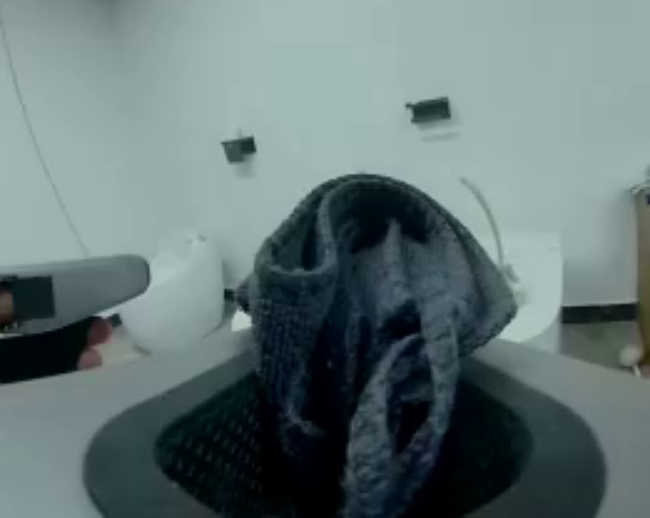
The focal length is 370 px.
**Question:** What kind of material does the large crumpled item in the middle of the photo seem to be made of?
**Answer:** Woven or knitted fabric

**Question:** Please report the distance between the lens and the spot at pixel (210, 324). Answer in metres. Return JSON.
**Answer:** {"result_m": 2.39}

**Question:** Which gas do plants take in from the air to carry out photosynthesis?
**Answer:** Plants take in carbon dioxide for photosynthesis.

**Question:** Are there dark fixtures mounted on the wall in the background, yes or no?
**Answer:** Yes

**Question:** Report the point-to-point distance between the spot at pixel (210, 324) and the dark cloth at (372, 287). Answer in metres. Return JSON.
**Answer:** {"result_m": 2.44}

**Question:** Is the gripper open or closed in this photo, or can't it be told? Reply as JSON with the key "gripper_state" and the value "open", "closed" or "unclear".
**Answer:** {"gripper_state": "unclear"}

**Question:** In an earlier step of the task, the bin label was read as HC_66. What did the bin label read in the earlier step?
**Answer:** HC_66

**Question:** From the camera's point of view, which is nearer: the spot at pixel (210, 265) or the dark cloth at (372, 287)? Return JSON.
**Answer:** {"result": "dark cloth at (372, 287)"}

